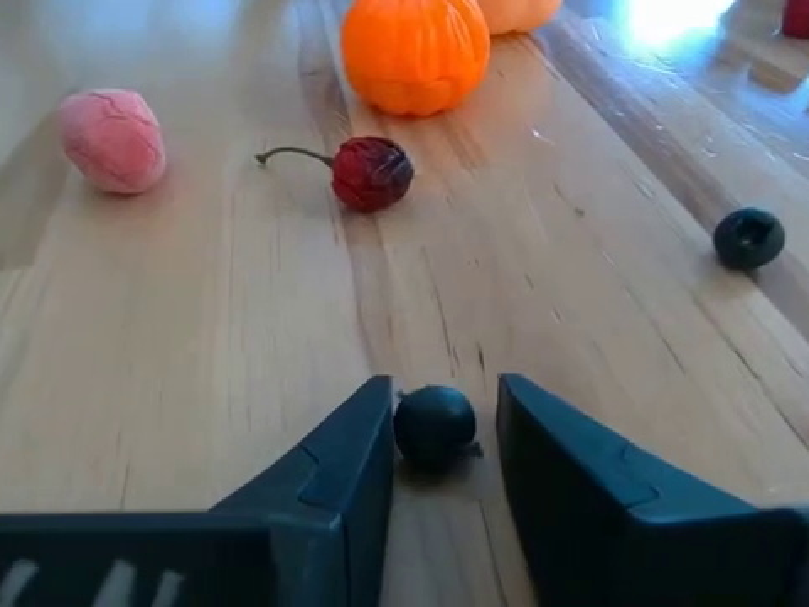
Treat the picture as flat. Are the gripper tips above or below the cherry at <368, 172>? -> The gripper tips appear below the cherry at <368, 172> in the picture.
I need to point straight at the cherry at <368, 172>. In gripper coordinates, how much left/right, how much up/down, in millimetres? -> It's 18mm to the left and 36mm up in the gripper's frame.
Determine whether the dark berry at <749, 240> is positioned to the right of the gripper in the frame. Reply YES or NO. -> YES.
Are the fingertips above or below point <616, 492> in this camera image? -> In the camera image, the fingertips are above point <616, 492>.
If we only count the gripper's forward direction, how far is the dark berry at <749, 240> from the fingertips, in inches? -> Roughly 1.5in ahead of the tips.
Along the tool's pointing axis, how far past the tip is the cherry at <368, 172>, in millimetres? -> Approximately 62mm.
